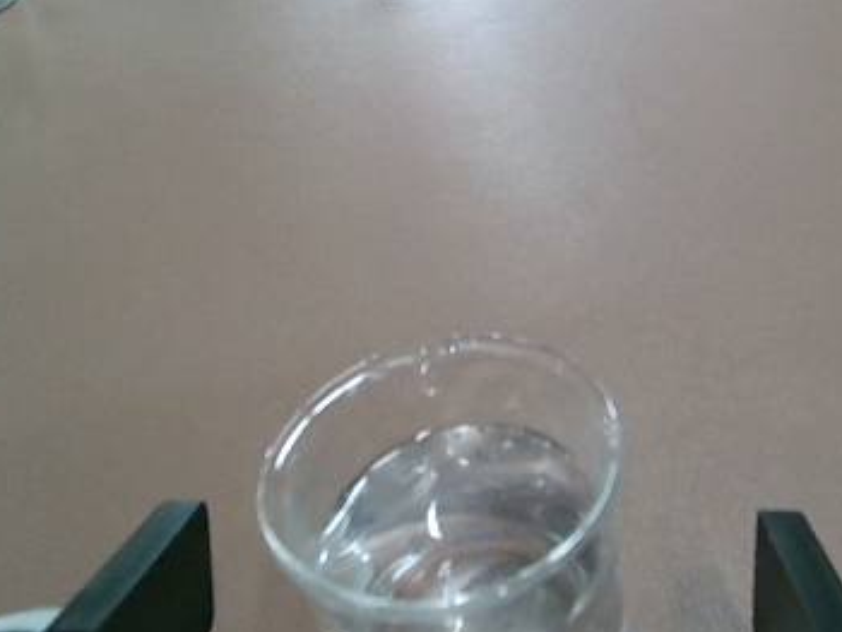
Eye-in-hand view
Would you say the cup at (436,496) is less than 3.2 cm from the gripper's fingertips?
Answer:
Yep
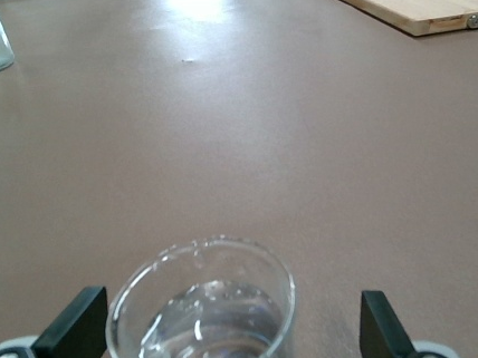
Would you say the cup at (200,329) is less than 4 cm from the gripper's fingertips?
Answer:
Yep
